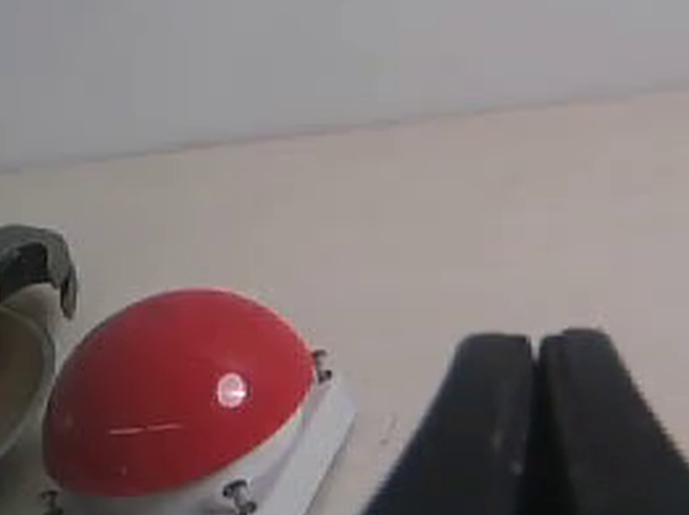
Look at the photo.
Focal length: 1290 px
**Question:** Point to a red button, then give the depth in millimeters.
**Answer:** x=172, y=395, 447 millimetres

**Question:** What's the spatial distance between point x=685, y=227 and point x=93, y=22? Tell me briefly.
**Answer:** Around 369 millimetres.

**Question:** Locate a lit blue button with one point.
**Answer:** I don't see the lit blue button anywhere in the frame.

